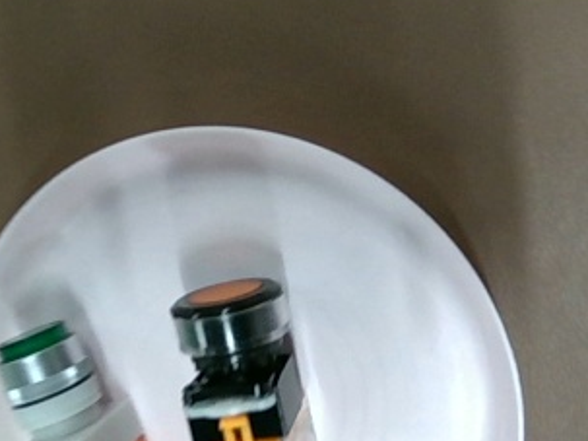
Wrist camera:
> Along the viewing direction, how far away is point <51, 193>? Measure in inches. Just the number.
9.3
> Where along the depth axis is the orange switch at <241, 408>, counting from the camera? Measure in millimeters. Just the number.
209
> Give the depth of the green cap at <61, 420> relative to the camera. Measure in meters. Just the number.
0.234
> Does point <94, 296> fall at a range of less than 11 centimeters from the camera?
no
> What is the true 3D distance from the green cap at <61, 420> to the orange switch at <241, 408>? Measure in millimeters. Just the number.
64
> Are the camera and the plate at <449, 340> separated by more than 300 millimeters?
no
